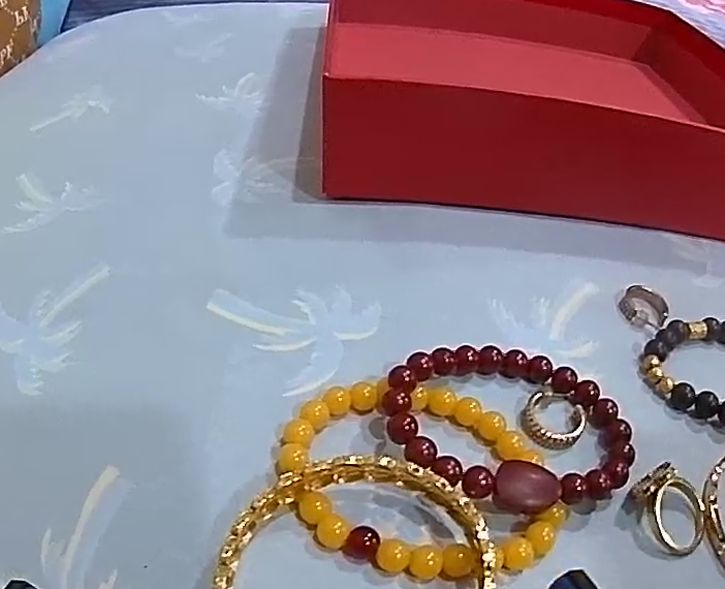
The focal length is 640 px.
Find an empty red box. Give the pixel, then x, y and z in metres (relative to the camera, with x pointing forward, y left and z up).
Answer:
(561, 161), at (0.224, -0.073, 0.050)

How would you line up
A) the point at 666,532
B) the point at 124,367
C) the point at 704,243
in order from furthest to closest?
the point at 704,243 > the point at 124,367 > the point at 666,532

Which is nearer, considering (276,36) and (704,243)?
(704,243)

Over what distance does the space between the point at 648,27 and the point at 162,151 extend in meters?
0.357

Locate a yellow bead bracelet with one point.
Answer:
[354, 533]

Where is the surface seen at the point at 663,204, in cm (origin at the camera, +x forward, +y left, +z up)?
(23.4, -12.1, 4.0)

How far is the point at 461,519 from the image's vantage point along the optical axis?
5.25 inches

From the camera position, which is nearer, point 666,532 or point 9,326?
point 666,532

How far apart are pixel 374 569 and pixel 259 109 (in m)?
0.234

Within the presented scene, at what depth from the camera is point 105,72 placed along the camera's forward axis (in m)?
0.343

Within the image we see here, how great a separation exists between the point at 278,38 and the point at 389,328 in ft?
0.895

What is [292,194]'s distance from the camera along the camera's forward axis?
0.792ft

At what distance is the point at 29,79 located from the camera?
0.342m

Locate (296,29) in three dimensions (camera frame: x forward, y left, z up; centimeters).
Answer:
(40.5, 4.0, 18.1)

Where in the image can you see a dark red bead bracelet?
[509, 368]

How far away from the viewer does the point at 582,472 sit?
15.5 centimetres

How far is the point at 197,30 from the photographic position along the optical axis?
1.326 feet

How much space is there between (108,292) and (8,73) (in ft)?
0.867

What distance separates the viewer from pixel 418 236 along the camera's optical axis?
22.5cm

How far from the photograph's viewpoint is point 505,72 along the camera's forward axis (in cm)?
36.1
